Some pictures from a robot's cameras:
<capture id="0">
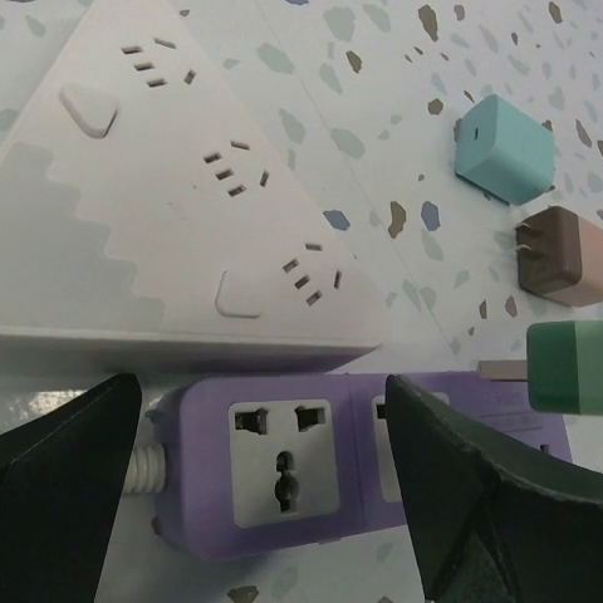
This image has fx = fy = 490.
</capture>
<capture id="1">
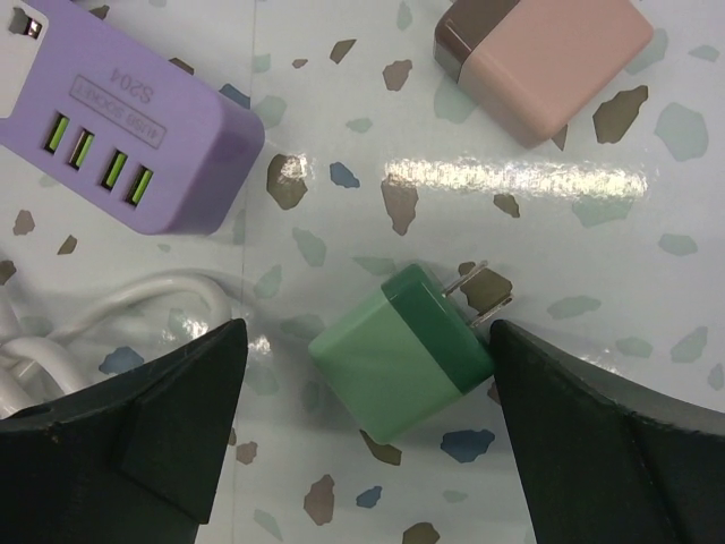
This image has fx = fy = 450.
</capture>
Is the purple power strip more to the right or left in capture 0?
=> Left
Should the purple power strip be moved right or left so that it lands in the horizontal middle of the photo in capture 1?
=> Right
